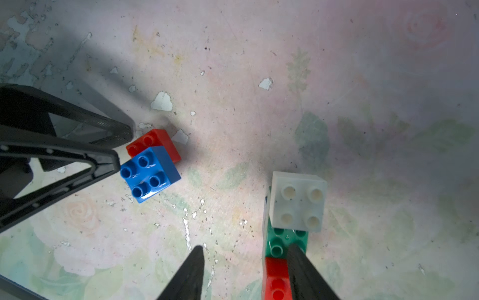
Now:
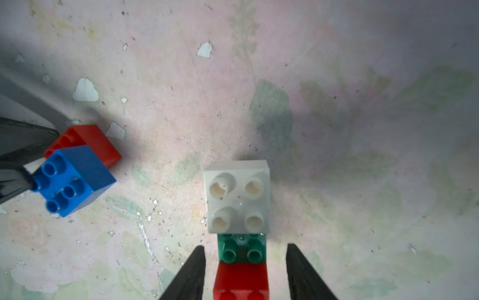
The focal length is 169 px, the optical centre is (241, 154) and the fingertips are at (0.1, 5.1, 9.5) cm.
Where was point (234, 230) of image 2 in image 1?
[295, 226]
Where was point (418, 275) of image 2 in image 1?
[425, 295]
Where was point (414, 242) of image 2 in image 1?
[423, 263]
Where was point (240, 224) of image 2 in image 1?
[301, 222]
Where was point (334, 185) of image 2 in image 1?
[358, 204]
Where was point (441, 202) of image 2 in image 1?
[446, 229]
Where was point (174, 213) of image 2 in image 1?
[217, 213]
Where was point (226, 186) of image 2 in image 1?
[296, 190]
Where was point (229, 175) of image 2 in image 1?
[299, 182]
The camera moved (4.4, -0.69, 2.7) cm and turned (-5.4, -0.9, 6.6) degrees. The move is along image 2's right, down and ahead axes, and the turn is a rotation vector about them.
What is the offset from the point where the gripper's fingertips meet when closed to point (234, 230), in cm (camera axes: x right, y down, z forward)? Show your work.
Match in image 1: (295, 226)
Lens distortion: small
Without the rotation = (295, 226) rotated by (5.4, 0.9, -6.6) degrees = (303, 202)
Shift in x = 303 - 234 = 69 px
Pixels from centre = 303 - 241 = 62 px
Depth = (focal length · move right - pixels from centre · move ahead) / shift = (169 · 4.4 - 62 · 2.7) / 69 = (743.6 - 167.4) / 69 = 576.2 / 69 = 8.4 cm
Right of the camera ≈ -0.3 cm
Down from the camera ≈ 3.5 cm
From the fingertips = (right, down, depth) - fingertips = (-0.3, 3.5, 8.4) - (0.1, 5.1, 9.5) = (-0.4, -1.6, -1.1) cm
Would closing now pinch that exact spot? no
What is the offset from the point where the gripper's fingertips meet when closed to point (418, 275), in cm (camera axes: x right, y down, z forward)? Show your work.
Match in image 1: (425, 295)
Lens distortion: small, but non-square pixels can throw off triangulation
Estimated depth ≈ 14.9 cm
Right of the camera ≈ 15.7 cm
Down from the camera ≈ 10.0 cm
From the fingertips = (right, down, depth) - fingertips = (15.7, 10.0, 14.9) - (0.1, 5.1, 9.5) = (15.6, 4.9, 5.4) cm
Would closing now pinch that exact spot? no
